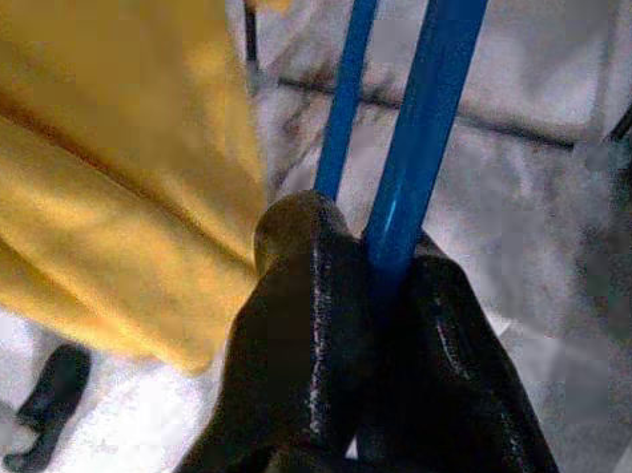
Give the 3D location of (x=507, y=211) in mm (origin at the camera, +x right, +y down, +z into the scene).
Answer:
(279, -36, 783)

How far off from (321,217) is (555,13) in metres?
0.92

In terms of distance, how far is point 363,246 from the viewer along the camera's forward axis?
0.07 metres

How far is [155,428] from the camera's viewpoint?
0.74 m

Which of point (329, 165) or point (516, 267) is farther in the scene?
point (516, 267)

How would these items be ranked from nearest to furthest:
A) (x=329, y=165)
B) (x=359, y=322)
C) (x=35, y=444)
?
(x=359, y=322) < (x=329, y=165) < (x=35, y=444)

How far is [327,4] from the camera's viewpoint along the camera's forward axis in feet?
2.79

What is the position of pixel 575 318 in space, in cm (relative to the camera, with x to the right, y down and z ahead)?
(36.2, 11.4, 75.2)

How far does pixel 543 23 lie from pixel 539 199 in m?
0.29

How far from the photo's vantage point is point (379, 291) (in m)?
0.07

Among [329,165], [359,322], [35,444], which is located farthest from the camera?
[35,444]

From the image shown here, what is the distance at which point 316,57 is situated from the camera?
83.9cm

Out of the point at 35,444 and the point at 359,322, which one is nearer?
the point at 359,322

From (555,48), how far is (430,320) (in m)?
0.90

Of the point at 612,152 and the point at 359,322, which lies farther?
the point at 612,152

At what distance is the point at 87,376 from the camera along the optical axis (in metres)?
0.76

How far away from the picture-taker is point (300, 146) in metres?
0.82

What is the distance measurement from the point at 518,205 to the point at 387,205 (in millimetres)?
766

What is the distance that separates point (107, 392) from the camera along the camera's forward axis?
750 millimetres

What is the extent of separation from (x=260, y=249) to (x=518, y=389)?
0.04 m

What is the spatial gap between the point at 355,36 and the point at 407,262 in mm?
83

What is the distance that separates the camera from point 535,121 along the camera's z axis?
80.8 centimetres

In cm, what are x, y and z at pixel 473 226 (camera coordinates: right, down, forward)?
(22.8, -1.5, 78.2)
